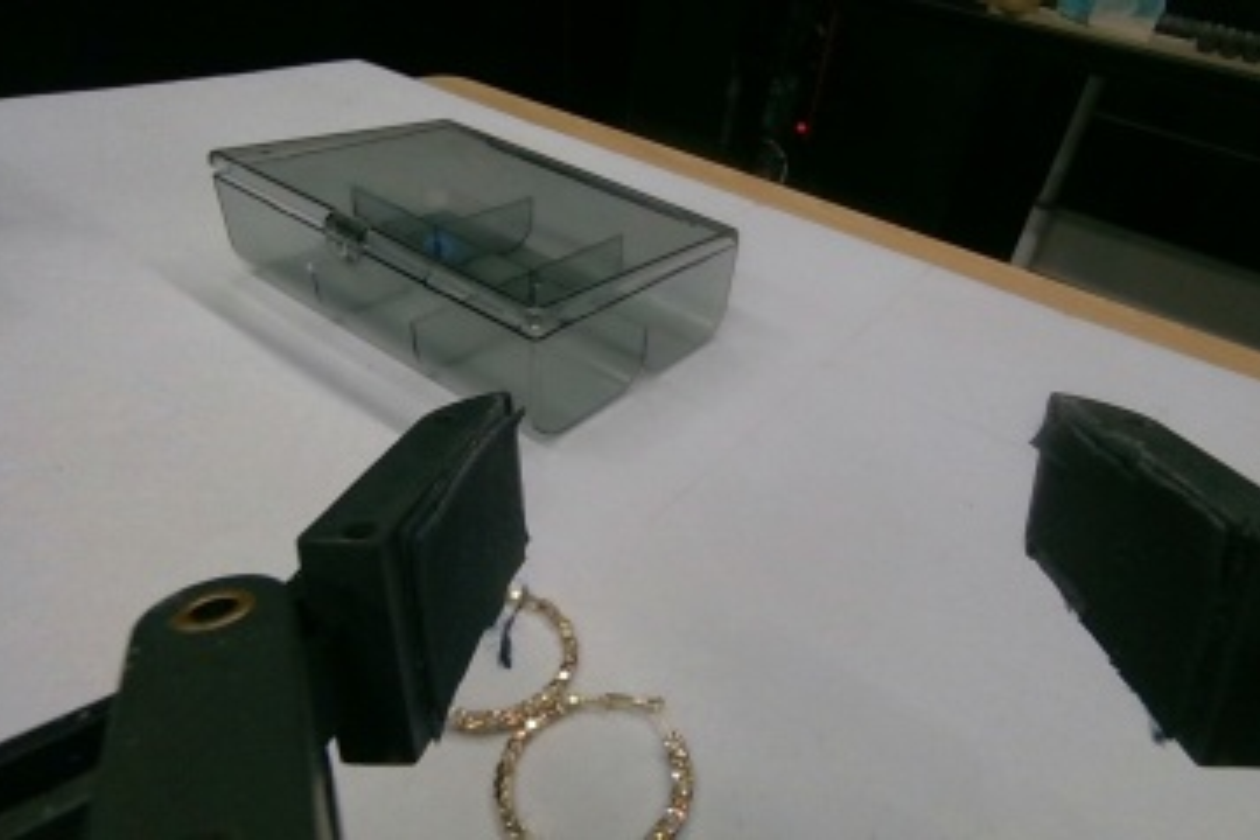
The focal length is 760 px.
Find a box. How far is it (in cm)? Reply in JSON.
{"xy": [533, 316], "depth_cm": 23.9}
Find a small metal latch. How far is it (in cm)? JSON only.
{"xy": [344, 229], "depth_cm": 27.0}
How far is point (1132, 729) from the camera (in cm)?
20.6
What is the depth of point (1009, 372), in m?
0.358
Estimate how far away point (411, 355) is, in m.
0.288
